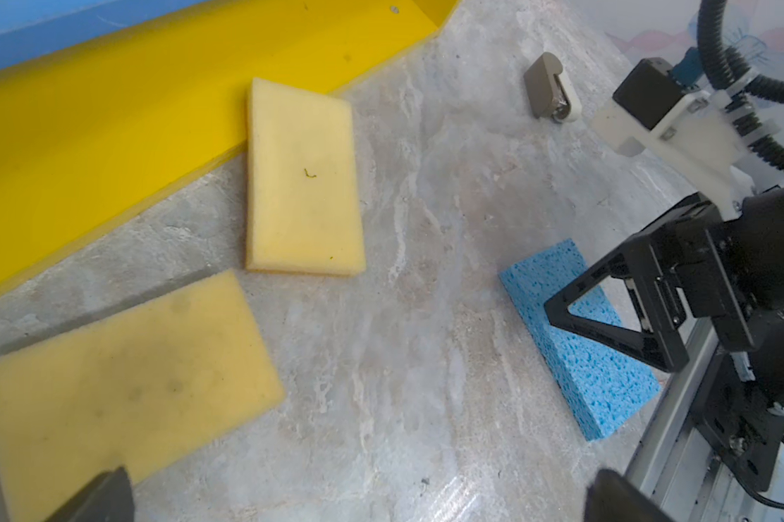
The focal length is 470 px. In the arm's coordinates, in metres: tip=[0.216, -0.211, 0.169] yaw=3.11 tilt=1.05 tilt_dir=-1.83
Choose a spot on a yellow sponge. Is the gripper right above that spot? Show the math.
Yellow sponge: at (124, 383)
Where the gripper would land: (229, 519)
Error right in the picture ≈ -0.057 m
Error up in the picture ≈ 0.049 m
Picture right, in the arm's axes = (cos(yaw), sin(yaw)) = (cos(3.11), sin(3.11)) = (-1.000, 0.032)
Picture up, in the arm's axes = (-sin(yaw), cos(yaw)) = (-0.032, -1.000)
Move = error right × picture right + error up × picture up = -0.057 × (-1.000, 0.032) + 0.049 × (-0.032, -1.000) = (0.055, -0.051) m
Target = tip + move = (0.216, -0.211) + (0.055, -0.051) = (0.271, -0.262) m
Distance to move = √(0.055² + (-0.051)²) = 0.075 m
Lined up (within 0.02 m)? 0.075 ≥ 0.02, so no
